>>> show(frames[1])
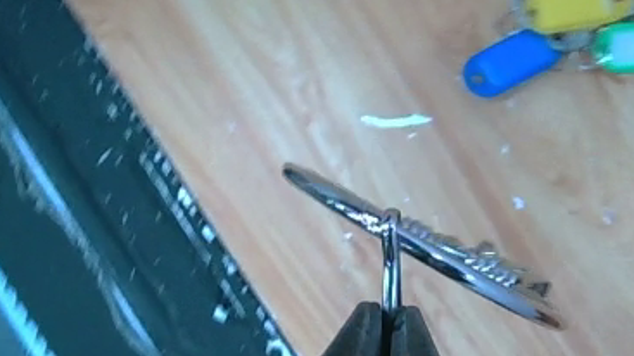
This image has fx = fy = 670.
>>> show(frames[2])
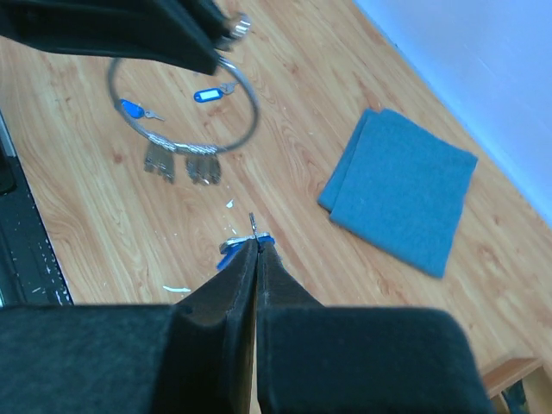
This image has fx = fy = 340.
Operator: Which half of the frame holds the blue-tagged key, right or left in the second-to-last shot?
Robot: Right.
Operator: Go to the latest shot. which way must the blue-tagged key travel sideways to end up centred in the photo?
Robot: Right.
